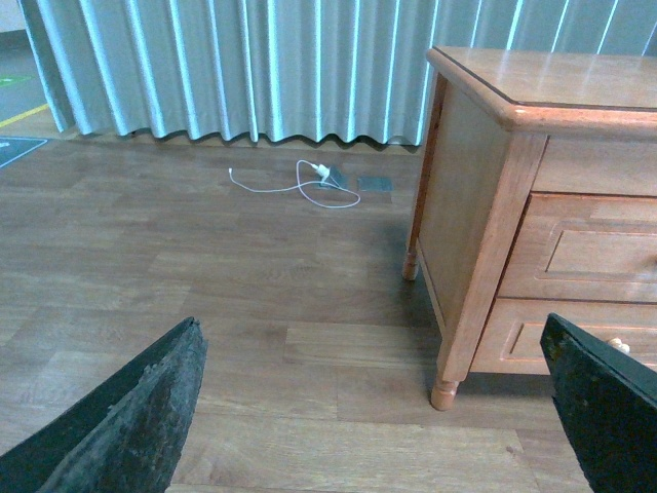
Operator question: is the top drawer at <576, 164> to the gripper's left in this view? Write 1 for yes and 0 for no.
0
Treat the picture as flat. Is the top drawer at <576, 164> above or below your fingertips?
In the picture, the top drawer at <576, 164> is above the fingertips.
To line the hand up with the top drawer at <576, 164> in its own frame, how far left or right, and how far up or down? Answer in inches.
It's 9.8in right and 2.6in down.
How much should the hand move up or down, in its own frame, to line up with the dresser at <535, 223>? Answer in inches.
Move the gripper 5.4in down.
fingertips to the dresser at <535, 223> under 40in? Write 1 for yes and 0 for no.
1
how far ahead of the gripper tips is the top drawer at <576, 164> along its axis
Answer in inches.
It's 13.1in.
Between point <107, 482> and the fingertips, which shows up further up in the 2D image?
The fingertips are further up in the 2D image.
